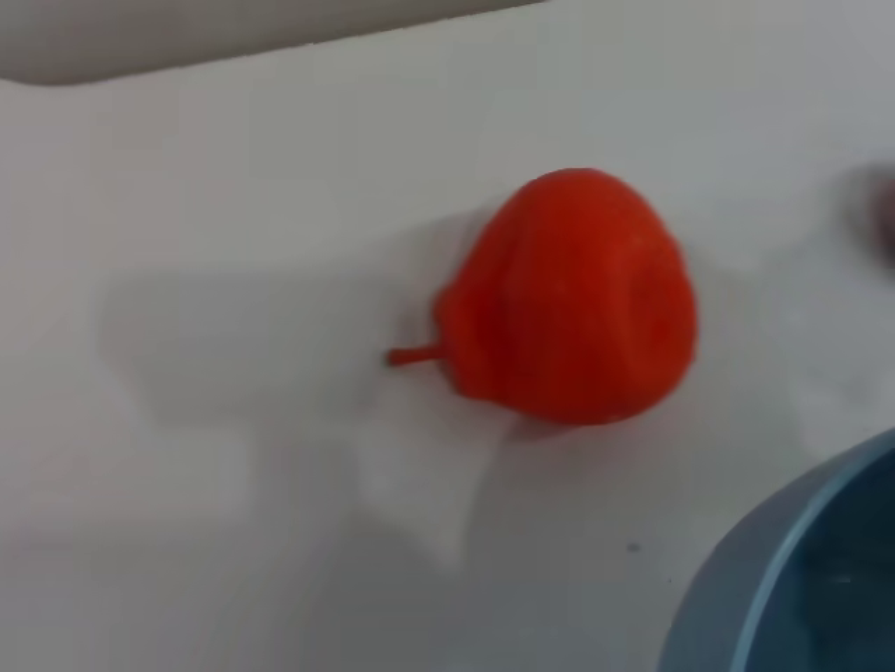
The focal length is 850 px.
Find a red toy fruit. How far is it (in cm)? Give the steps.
Pixel: (574, 297)
Edges: (503, 407), (653, 211)
Size in the image = √((653 − 503)² + (407 − 211)²) = 247 px
Real size ≈ 7.7 cm
Depth = focal length × real size ÷ size in the image = 850 × 7.7 ÷ 247 = 26.5 cm
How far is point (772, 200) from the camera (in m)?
0.361
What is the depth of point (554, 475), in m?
0.292
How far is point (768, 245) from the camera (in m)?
0.351
